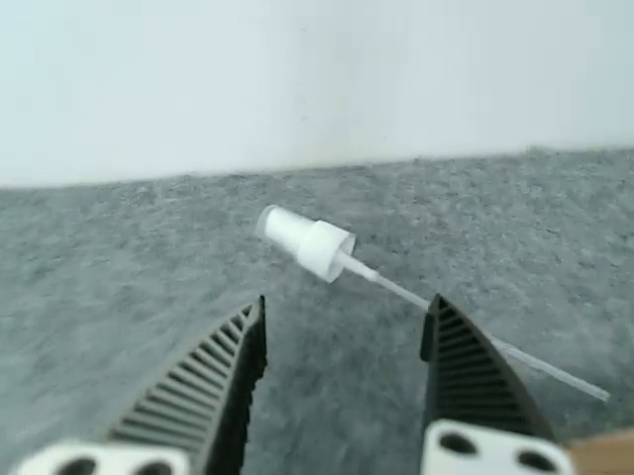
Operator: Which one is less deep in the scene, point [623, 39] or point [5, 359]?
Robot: point [5, 359]
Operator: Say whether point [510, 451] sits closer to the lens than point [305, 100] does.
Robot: yep
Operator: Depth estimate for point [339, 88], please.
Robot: ~10.1 in
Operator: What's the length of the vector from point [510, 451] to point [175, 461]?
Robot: ~2.1 in
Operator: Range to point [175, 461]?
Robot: ~2.8 in
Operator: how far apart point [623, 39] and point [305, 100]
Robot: ~7.3 in
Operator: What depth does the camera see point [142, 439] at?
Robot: ~3.1 in
